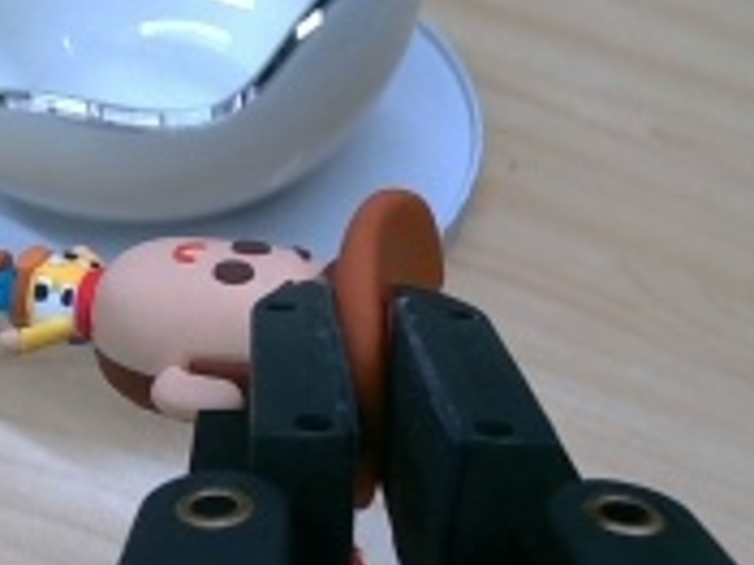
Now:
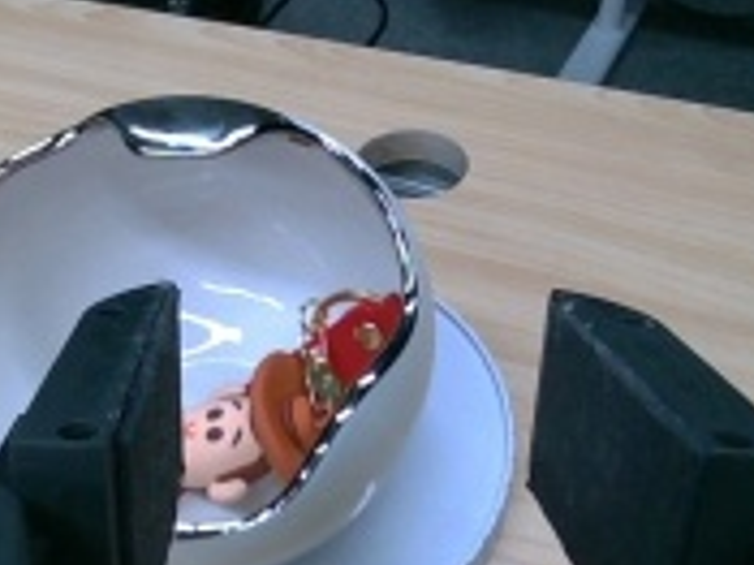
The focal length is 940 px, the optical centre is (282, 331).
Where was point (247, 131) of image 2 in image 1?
out of view
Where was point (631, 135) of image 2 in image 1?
out of view
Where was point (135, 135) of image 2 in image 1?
out of view
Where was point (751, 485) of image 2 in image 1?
on the gripper
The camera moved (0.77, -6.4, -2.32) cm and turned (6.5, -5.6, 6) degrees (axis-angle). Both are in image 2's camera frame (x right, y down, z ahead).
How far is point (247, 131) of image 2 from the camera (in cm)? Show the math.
In image 1: out of view, so can't triangulate
Depth ≈ 24.1 cm
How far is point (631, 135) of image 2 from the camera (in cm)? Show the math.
In image 1: out of view, so can't triangulate
Depth ≈ 41.4 cm
